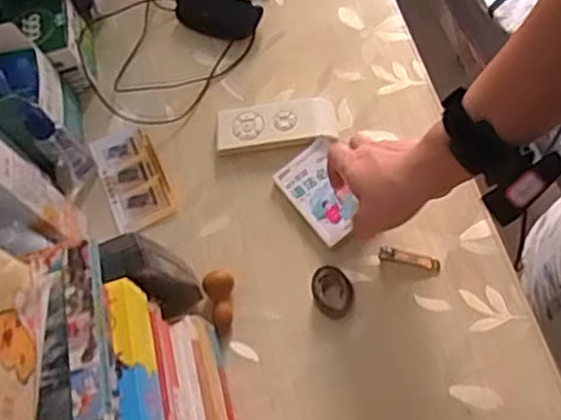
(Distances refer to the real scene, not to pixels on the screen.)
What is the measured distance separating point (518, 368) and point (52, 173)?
503 millimetres

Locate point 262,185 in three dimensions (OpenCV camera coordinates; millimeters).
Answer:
(-18, -26, 715)

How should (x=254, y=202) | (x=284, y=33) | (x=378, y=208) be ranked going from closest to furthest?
(x=378, y=208), (x=254, y=202), (x=284, y=33)

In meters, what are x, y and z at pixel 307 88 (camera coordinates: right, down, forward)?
(0.030, -0.137, 0.753)

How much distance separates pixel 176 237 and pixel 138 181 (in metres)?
0.086

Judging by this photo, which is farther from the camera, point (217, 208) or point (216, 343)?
point (217, 208)

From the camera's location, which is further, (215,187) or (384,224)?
(215,187)

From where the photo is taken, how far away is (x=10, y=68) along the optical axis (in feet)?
2.320

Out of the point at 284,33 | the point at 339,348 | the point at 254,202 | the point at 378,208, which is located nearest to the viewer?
the point at 378,208

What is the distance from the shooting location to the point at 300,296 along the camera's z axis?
0.656m

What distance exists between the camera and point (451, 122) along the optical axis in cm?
49.4

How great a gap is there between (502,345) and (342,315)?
0.482ft

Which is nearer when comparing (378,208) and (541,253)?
(378,208)

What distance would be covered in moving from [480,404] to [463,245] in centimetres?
14.7

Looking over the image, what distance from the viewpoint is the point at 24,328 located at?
1.209 ft

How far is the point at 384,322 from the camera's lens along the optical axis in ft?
2.055

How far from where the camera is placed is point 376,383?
60.7 centimetres

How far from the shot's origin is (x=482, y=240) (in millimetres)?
648

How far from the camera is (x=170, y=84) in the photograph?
78.1cm

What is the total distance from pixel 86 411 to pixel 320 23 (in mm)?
556

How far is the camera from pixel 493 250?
64.1 centimetres

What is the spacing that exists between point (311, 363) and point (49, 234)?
0.874 feet

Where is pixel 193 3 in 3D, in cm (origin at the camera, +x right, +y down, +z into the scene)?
(-10.4, -24.8, 81.1)
